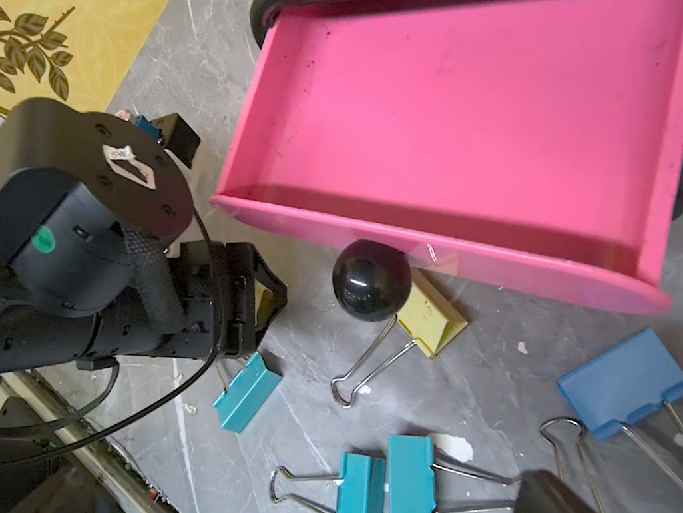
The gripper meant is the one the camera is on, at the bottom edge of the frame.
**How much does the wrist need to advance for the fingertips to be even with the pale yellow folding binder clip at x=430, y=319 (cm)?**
16.7 cm

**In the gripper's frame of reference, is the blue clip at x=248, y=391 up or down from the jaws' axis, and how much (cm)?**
Down by 14.8 cm

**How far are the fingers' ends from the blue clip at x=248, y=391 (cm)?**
23.5 cm

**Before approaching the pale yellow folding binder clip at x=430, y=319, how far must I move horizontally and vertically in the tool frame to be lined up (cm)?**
Right by 8.2 cm, down by 8.0 cm

